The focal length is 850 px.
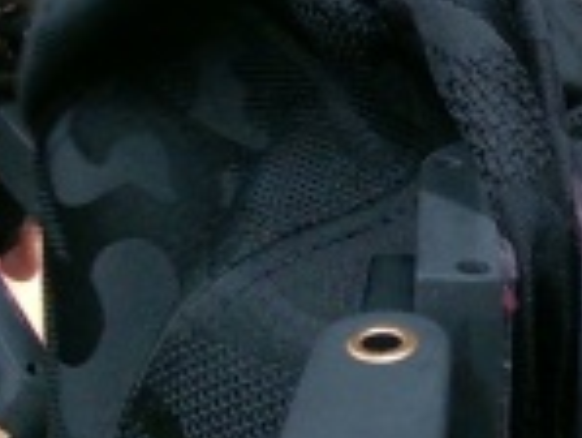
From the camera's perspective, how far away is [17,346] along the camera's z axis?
22.0 centimetres

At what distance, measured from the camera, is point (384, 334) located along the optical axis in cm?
7.5

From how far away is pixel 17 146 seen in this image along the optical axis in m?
0.264

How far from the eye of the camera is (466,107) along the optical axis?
0.321 ft
